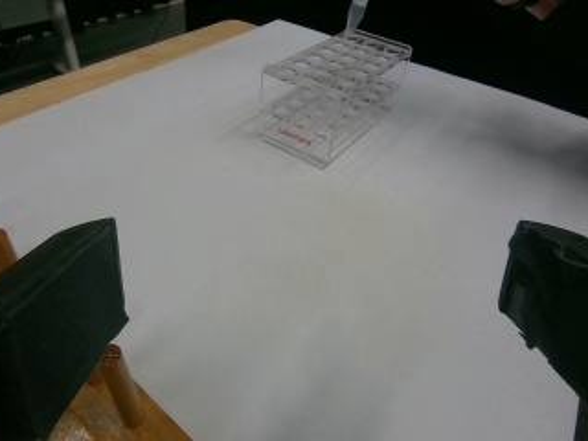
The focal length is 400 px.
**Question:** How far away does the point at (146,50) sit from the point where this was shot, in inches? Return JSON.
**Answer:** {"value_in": 22.5}

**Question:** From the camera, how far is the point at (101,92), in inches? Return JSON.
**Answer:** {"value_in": 17.0}

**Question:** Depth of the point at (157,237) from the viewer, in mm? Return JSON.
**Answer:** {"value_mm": 289}

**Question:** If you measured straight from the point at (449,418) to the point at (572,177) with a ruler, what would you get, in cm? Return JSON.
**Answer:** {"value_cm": 30.5}

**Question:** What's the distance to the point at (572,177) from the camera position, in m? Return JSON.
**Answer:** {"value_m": 0.405}

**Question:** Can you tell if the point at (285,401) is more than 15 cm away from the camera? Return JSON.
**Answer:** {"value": true}

